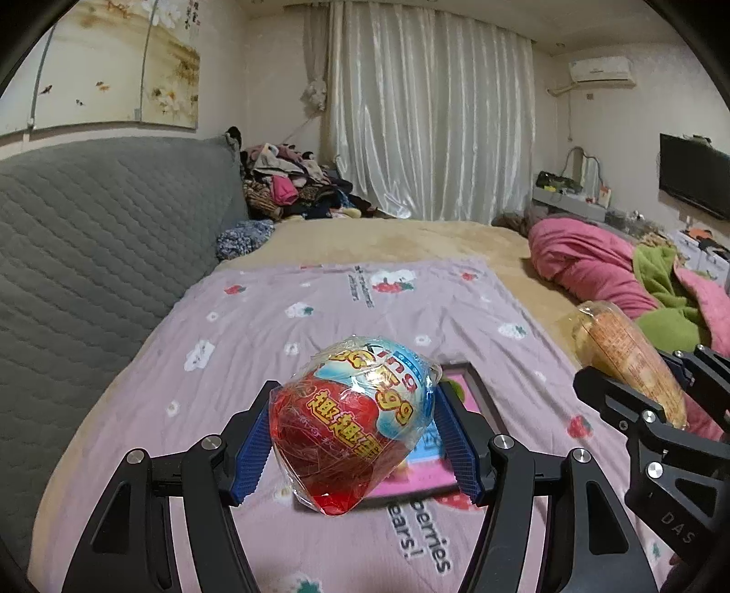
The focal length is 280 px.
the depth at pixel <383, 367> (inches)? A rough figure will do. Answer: 4 in.
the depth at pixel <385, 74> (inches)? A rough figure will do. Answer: 73 in.
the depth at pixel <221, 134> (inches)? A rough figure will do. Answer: 61 in.
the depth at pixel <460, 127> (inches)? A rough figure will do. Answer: 86 in.
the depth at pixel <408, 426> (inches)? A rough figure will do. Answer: 4 in.
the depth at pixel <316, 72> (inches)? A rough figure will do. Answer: 74 in.
